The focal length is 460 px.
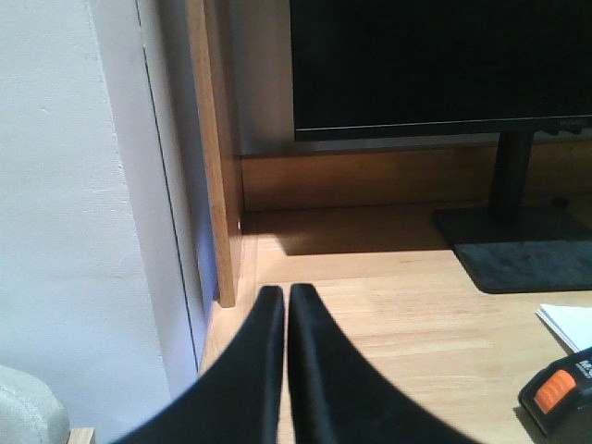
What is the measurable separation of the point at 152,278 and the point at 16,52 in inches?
8.53

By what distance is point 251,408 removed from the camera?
0.066 m

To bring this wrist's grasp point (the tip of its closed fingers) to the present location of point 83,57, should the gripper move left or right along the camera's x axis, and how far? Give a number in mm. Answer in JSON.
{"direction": "left", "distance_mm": 148}

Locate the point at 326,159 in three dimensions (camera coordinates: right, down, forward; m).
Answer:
(0.060, -0.063, 0.634)

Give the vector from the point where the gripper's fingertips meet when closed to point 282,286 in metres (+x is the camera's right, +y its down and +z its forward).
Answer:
(-0.001, 0.059, 0.380)

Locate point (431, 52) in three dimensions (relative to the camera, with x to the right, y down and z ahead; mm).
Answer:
(137, -141, 427)

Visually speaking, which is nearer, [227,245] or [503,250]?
[227,245]

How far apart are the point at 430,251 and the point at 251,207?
258 millimetres

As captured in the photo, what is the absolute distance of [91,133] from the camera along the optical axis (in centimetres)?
36.4

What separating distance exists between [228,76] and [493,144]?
0.376 m

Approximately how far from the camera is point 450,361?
386mm

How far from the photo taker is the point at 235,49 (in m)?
0.589

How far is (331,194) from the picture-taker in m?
0.660

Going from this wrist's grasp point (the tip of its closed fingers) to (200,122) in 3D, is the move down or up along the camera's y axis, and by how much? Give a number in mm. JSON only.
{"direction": "up", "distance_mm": 100}

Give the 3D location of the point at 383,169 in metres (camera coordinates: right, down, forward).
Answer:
(0.140, -0.049, 0.643)

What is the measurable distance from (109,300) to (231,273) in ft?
0.381

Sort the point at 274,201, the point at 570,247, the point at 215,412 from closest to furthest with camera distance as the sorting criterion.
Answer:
1. the point at 215,412
2. the point at 570,247
3. the point at 274,201

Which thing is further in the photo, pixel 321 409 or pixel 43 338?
pixel 43 338

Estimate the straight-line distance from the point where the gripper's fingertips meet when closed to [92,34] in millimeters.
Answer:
299

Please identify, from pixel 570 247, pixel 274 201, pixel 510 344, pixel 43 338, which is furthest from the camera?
pixel 274 201

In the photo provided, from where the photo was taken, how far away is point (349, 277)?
0.508 m

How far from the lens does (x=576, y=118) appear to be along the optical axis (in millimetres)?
451

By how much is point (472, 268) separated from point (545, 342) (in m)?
0.113

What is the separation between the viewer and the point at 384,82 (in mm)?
437

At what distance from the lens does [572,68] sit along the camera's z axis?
434 mm

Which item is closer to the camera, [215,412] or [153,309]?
[215,412]

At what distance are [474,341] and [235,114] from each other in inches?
14.40
